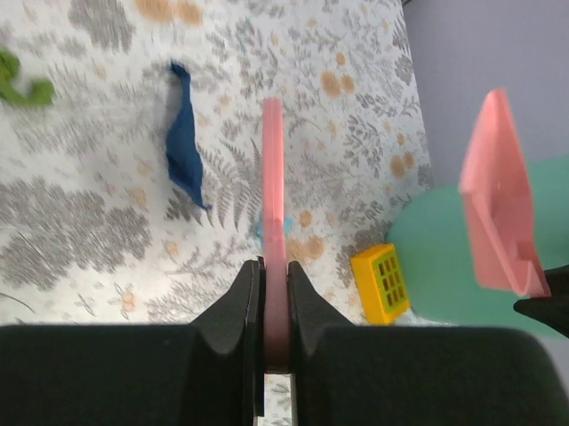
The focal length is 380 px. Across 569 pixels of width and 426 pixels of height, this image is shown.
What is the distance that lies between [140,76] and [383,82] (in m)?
0.42

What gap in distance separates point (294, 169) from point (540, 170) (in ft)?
0.97

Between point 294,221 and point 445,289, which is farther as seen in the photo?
point 445,289

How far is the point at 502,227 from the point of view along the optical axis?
1.103ft

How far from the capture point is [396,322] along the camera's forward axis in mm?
578

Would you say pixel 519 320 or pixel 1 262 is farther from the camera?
pixel 519 320

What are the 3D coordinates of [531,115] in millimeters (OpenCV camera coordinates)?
(416, -164, 642)

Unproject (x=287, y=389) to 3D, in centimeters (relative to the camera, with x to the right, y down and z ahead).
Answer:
(0.4, 20.2, 43.4)

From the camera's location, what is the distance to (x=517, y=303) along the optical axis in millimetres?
361

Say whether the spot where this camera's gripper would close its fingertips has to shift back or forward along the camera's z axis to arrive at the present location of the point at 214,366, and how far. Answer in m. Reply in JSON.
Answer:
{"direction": "back", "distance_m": 0.104}

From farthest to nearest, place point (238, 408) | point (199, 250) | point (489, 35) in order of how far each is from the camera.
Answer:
point (489, 35)
point (199, 250)
point (238, 408)

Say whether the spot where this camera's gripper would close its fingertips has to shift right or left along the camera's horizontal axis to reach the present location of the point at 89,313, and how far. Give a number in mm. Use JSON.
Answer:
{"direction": "left", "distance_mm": 160}

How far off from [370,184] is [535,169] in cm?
21.3

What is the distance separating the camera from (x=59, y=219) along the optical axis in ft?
1.02

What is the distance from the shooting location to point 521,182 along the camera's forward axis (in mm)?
342

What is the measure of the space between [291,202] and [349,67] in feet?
0.85

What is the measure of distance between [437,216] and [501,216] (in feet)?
0.62

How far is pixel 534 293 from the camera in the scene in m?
0.35

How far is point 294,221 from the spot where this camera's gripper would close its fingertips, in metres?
0.33

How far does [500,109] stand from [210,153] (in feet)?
0.91

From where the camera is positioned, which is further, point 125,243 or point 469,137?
point 469,137

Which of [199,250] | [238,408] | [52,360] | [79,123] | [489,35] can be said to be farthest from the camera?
[489,35]

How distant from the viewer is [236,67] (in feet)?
1.48

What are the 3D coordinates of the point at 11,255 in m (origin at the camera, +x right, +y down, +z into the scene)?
(-0.209, 0.032, 0.287)

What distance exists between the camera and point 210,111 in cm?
42.0

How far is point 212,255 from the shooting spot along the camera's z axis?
0.40 metres

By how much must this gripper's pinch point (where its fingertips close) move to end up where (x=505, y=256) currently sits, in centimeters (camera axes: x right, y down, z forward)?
(15.7, 1.0, 11.7)
